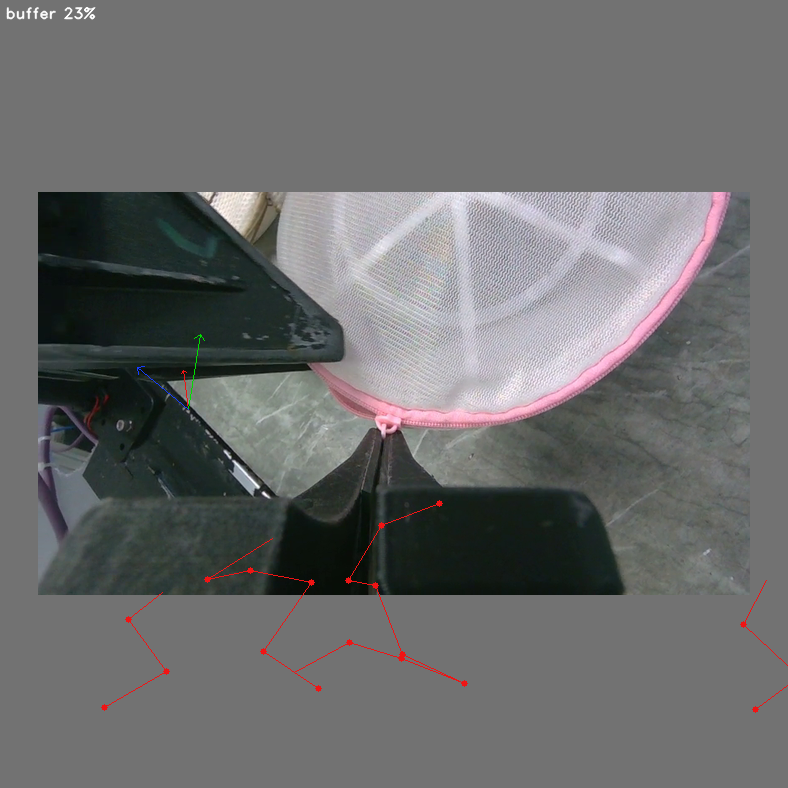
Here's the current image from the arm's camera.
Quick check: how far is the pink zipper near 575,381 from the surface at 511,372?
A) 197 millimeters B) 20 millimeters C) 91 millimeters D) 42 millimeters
B

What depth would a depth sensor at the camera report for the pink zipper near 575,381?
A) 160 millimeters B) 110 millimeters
B

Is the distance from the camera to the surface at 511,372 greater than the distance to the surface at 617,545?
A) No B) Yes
A

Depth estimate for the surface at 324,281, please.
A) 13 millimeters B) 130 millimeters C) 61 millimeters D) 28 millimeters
B

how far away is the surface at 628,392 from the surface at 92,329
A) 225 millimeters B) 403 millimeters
A

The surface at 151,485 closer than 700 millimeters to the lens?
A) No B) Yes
B

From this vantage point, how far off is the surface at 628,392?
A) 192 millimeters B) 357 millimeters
A

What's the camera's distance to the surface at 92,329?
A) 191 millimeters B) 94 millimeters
B

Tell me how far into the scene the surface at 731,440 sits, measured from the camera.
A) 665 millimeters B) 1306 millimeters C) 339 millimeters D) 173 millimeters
D

